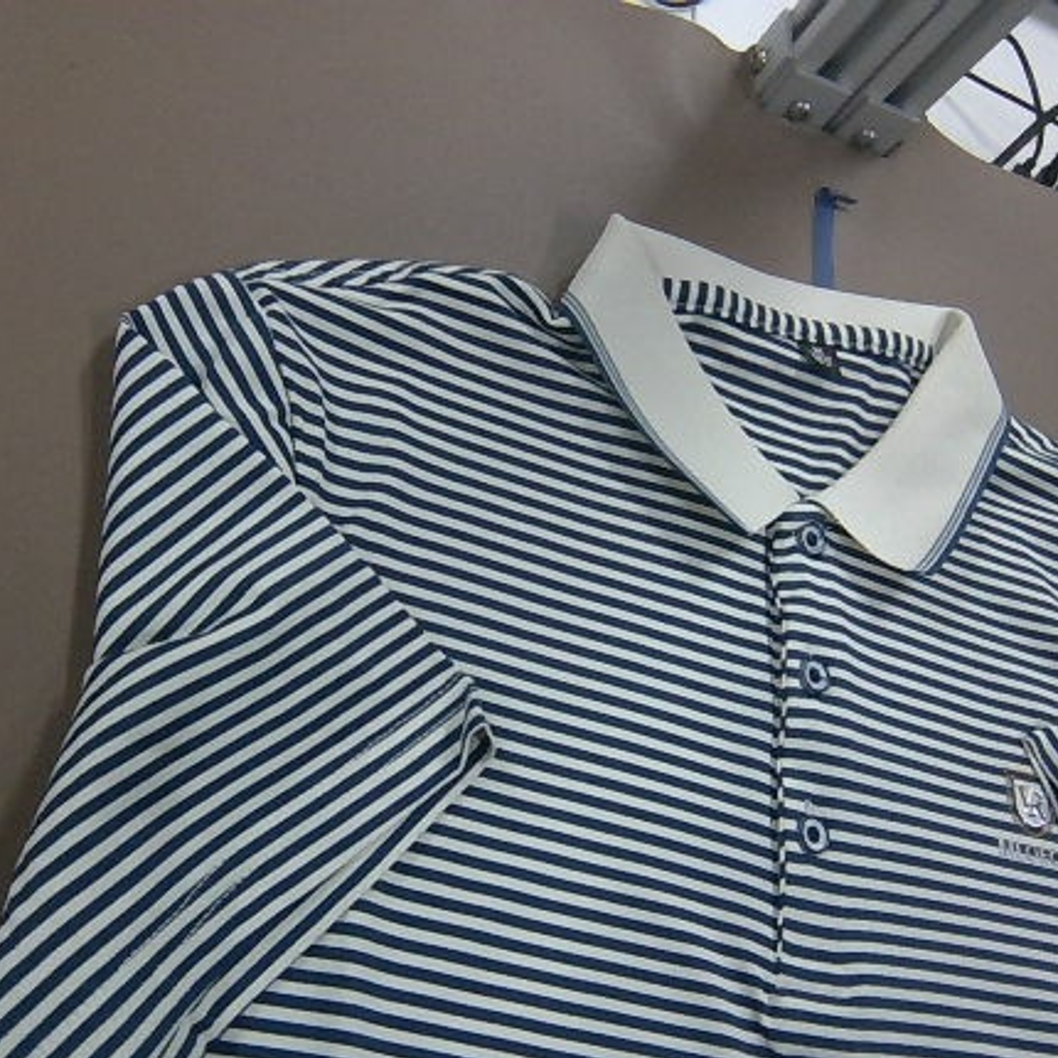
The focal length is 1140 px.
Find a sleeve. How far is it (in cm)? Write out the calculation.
Location: (276, 727)
Edges: (71, 719), (449, 799)
Span in pixels = √((449 − 71)² + (799 − 719)²) = 386 px
Physical span ≈ 10.0 cm
Depth = focal length × physical span / span in pixels = 1140 × 10.0 / 386 = 29.5 cm
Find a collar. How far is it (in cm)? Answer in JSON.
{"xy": [904, 503], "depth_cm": 40.6}
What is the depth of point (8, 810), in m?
0.273
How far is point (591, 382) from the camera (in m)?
0.378
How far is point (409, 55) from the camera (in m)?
0.402
